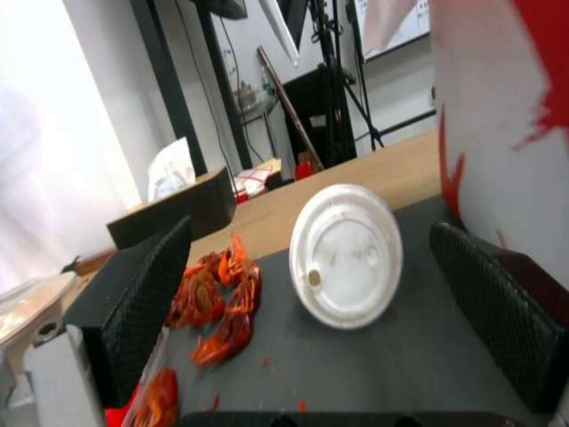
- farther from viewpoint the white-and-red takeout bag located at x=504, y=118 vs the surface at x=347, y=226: The surface at x=347, y=226
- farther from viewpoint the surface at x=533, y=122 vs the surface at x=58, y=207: The surface at x=58, y=207
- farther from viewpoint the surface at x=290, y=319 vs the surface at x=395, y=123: The surface at x=395, y=123
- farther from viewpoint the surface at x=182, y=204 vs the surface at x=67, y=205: The surface at x=67, y=205
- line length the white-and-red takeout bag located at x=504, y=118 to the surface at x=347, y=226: 11.0 cm
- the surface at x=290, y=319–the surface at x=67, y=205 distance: 60.4 cm
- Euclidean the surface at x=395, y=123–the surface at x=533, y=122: 263.1 cm
